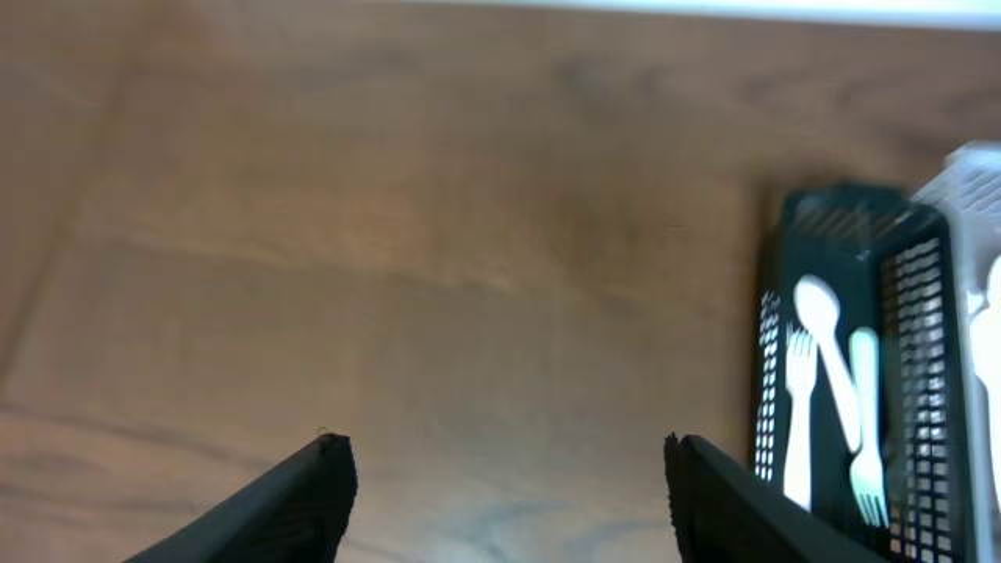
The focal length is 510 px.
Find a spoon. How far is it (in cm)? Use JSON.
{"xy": [818, 307], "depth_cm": 45.5}
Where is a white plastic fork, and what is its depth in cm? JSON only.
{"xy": [864, 346], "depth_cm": 44.5}
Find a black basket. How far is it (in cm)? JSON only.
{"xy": [856, 236], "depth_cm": 44.2}
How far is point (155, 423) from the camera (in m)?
0.487
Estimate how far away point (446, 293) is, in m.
0.498
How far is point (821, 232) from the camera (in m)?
0.445
